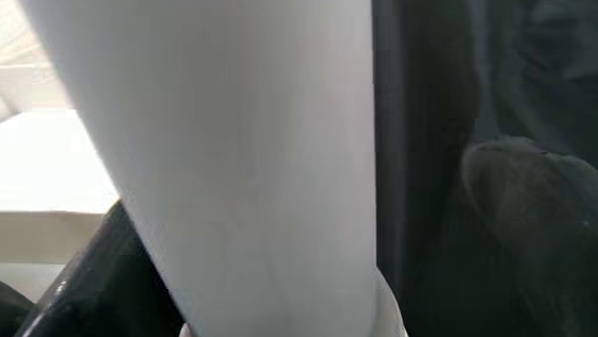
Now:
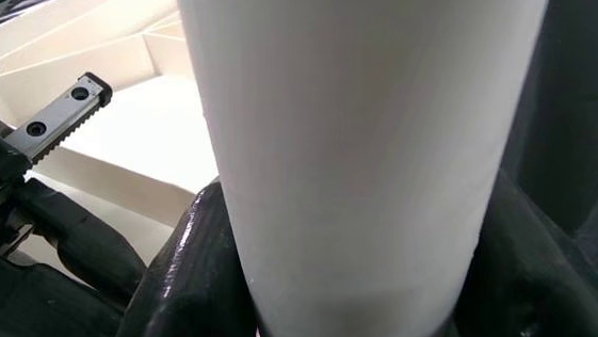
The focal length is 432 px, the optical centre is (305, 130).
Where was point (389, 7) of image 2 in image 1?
out of view
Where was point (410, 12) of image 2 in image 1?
out of view
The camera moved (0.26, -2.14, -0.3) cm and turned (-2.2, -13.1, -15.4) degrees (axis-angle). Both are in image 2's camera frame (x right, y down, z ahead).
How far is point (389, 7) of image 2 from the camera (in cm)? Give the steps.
In image 1: out of view, so can't triangulate
Estimated depth ≈ 4.2 cm
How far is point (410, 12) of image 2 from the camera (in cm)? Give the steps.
In image 1: out of view, so can't triangulate
Estimated depth ≈ 4.2 cm
